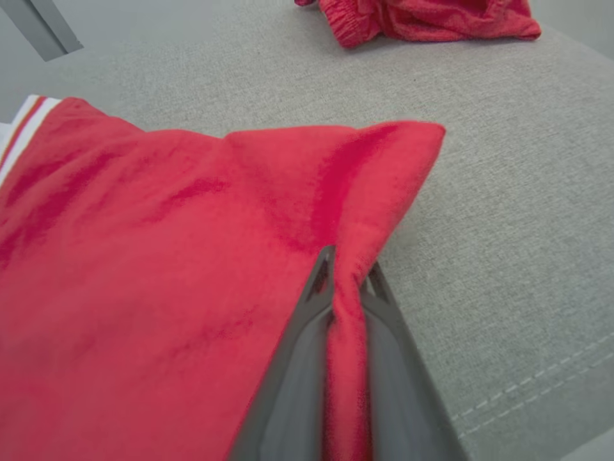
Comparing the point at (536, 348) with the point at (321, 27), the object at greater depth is the point at (321, 27).
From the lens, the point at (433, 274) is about 11.7 cm away.
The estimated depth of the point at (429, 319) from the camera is 10.9 cm.
